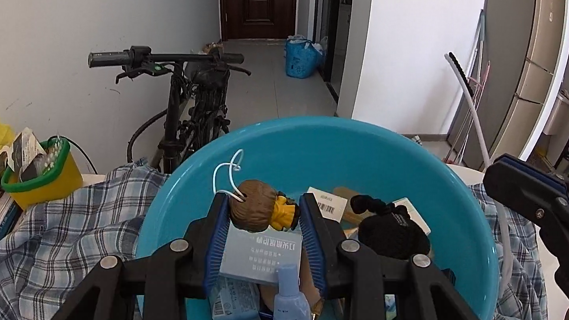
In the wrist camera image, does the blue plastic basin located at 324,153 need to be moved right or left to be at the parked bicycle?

left

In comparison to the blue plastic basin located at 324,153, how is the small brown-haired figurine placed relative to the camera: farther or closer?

closer

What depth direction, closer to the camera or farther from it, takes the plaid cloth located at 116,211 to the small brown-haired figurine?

closer

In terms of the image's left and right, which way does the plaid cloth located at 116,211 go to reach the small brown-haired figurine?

right

